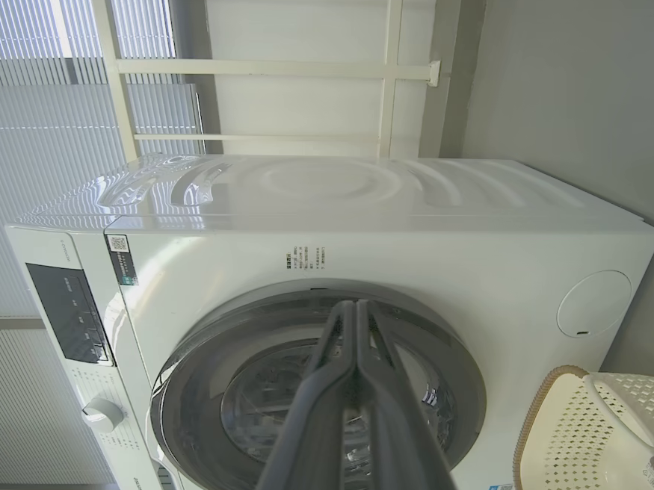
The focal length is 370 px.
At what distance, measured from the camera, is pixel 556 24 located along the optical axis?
0.588 m

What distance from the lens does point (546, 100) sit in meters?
0.622

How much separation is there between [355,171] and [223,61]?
48.0 cm

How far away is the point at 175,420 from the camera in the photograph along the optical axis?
475mm

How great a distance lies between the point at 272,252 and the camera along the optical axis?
1.331 ft

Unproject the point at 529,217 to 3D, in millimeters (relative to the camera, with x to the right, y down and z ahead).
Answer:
(242, -33, 427)

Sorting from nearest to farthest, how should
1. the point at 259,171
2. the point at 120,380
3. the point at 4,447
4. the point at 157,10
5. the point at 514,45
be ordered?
1. the point at 120,380
2. the point at 259,171
3. the point at 514,45
4. the point at 157,10
5. the point at 4,447

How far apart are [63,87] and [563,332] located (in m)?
1.202

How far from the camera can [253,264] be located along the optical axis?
0.413 meters

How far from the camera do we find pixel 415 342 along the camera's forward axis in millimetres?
417

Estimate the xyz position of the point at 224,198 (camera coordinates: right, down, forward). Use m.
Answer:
(-0.132, -0.061, 0.483)

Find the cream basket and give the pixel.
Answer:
(621, 447)

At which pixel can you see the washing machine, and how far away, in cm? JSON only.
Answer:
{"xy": [389, 231], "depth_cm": 40.0}

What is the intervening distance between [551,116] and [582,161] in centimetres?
11.6

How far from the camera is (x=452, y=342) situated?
0.417 meters

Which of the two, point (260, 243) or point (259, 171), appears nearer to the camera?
point (260, 243)

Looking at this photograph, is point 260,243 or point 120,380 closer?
point 260,243

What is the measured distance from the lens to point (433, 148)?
877 mm

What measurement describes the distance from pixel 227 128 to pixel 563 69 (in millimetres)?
724
